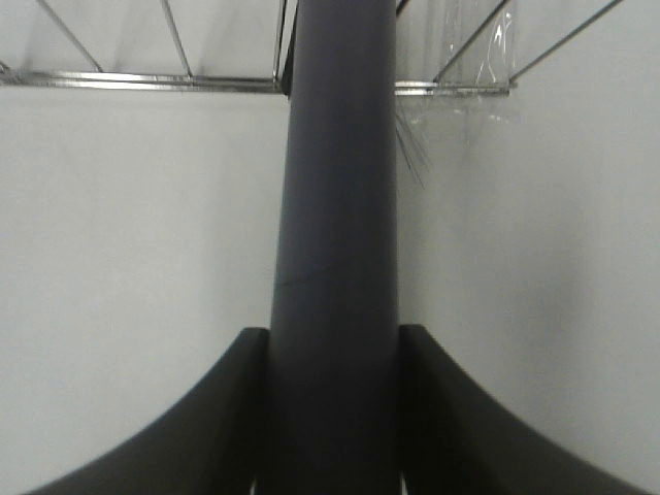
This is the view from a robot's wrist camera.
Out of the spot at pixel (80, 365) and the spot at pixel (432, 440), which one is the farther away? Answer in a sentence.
The spot at pixel (80, 365) is farther.
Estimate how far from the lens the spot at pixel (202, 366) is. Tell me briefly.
0.234 meters or so.
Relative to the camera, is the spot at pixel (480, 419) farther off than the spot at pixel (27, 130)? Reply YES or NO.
NO
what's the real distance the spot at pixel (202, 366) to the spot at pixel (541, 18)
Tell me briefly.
Roughly 0.231 meters in a straight line.
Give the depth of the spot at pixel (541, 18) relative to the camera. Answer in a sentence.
Its depth is about 0.254 meters.
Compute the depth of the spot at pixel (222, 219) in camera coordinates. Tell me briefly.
Depth: 0.235 meters.
